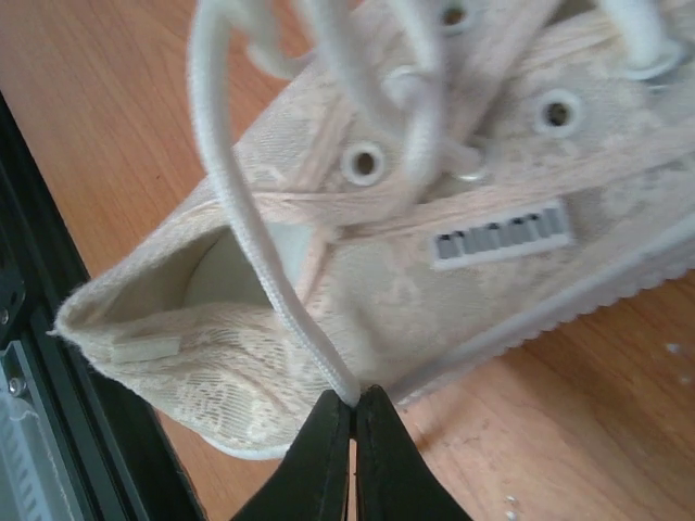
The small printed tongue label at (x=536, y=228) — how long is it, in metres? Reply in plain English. Lengthwise, the small printed tongue label at (x=536, y=228) comes in at around 0.025 m.
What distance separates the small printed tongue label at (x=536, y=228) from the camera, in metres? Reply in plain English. The camera is separated from the small printed tongue label at (x=536, y=228) by 0.076 m.
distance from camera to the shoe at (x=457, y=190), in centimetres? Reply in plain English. The distance between the lens and the shoe at (x=457, y=190) is 8.0 cm.
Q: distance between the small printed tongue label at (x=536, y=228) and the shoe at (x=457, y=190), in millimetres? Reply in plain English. The straight-line distance between the small printed tongue label at (x=536, y=228) and the shoe at (x=457, y=190) is 16 mm.
